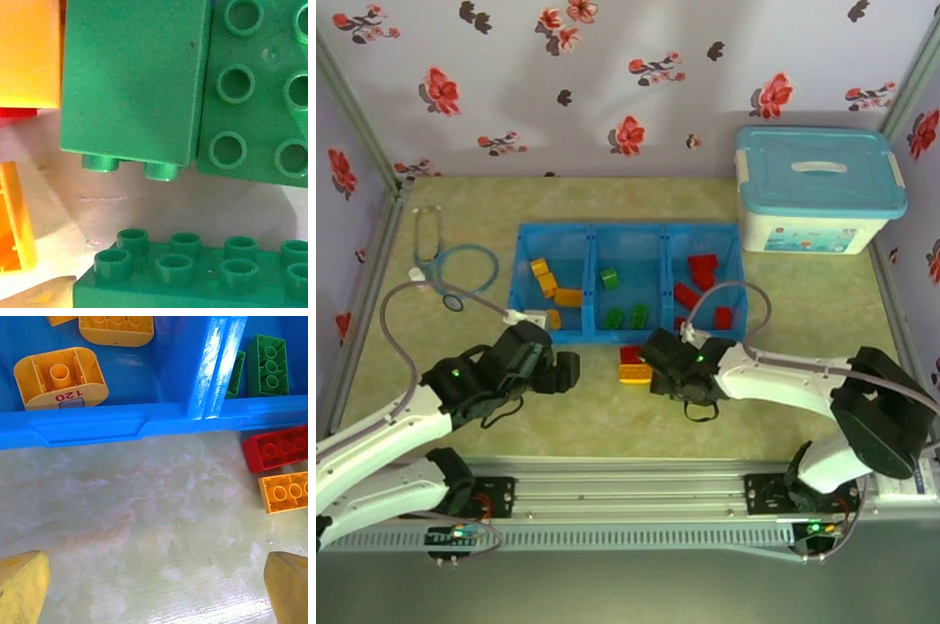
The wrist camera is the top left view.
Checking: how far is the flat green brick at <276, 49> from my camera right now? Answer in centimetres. around 8.4 cm
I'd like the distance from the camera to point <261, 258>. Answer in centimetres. around 9.7 cm
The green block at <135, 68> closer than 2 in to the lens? no
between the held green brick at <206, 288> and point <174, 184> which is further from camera point <174, 184>
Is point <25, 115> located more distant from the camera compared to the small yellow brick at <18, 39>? yes
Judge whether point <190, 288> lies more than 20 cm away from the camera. no
